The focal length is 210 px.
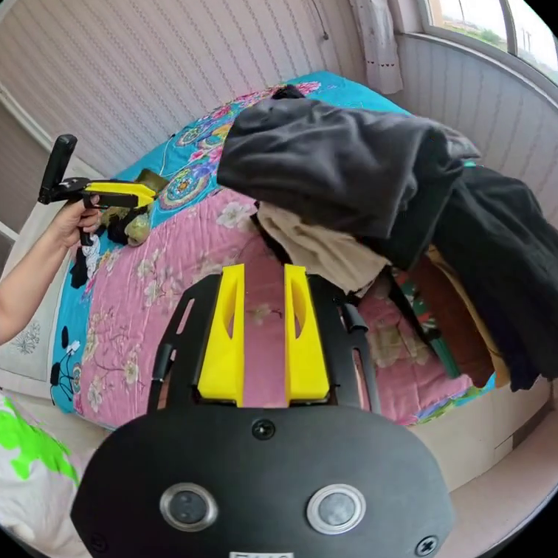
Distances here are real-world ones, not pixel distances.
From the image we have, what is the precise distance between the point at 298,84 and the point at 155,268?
1471mm

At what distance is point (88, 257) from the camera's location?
35.71 inches

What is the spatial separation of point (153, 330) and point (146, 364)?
115mm

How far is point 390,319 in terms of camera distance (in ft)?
1.31

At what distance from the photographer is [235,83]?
1.13 meters

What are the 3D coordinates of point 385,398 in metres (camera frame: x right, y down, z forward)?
(0.214, 0.236, 0.345)

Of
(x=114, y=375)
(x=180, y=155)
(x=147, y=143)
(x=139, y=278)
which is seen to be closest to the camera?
(x=114, y=375)

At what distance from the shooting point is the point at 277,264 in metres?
0.56

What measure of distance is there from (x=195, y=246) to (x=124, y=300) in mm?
396

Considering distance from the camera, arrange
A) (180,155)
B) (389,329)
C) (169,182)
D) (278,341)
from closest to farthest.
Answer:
(389,329) < (278,341) < (169,182) < (180,155)

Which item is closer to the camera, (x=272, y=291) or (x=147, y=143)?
(x=272, y=291)

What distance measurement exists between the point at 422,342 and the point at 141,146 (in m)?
2.20

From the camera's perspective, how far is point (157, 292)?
2.169ft

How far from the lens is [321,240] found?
0.986ft

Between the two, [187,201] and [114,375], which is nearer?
[114,375]

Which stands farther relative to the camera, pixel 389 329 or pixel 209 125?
pixel 209 125

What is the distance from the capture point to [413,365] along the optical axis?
0.35 meters

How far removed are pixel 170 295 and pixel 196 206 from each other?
383mm

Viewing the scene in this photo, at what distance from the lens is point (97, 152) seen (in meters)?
1.18

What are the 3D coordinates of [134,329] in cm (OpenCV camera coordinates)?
(-51.2, 18.9, 61.9)

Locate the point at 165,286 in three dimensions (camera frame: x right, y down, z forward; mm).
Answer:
(-398, 28, 663)

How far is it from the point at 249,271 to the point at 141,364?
47.1 cm

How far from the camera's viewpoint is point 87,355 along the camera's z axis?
0.65 metres
